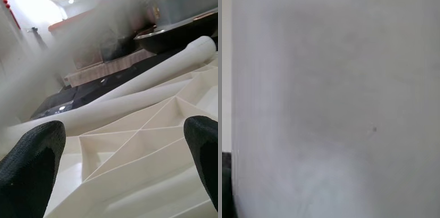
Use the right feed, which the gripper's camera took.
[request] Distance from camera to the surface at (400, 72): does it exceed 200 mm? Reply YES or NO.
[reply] NO
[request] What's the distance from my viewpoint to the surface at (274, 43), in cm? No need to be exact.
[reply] I'd estimate 7 cm.
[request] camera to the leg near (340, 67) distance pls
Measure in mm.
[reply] Roughly 67 mm from the viewpoint.
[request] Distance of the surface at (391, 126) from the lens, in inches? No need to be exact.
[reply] Approximately 3 in.
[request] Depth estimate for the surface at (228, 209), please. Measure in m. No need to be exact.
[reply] I'd estimate 0.07 m.
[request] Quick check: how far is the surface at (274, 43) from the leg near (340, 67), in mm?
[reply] 11 mm
